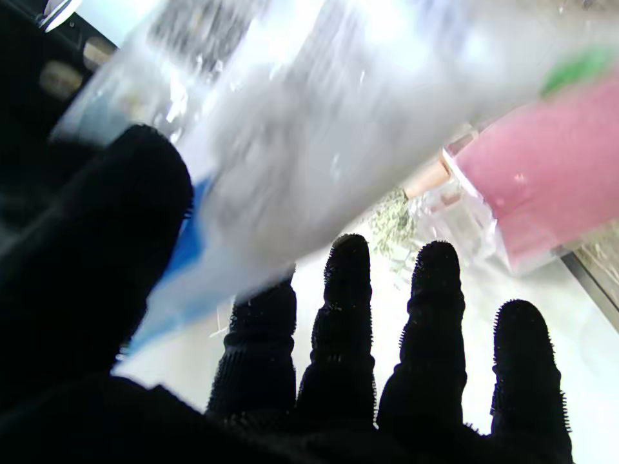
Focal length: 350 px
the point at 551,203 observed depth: 6.1in
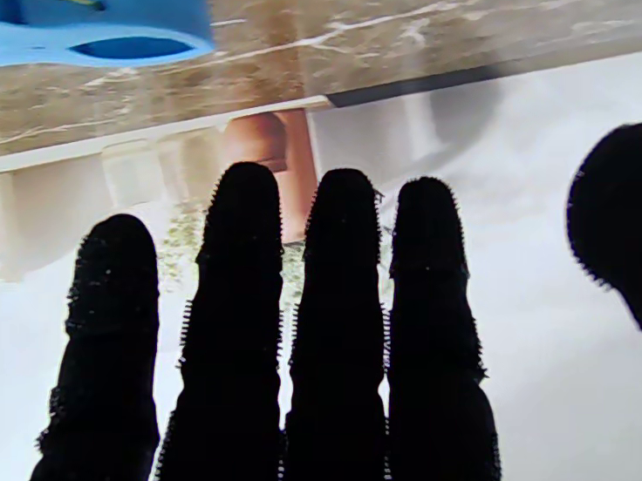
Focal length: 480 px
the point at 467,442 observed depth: 3.6in
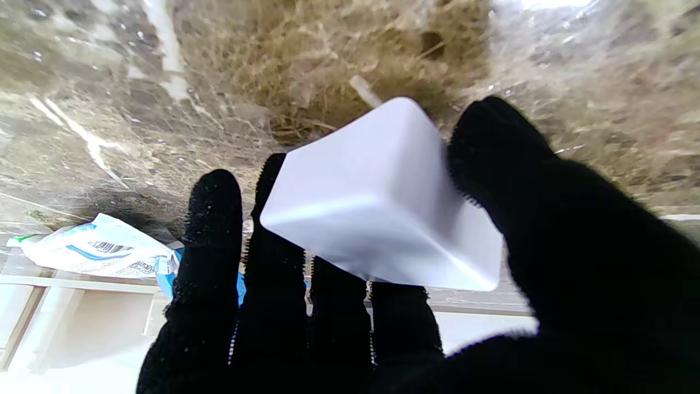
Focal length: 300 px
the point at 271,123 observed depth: 4.5in
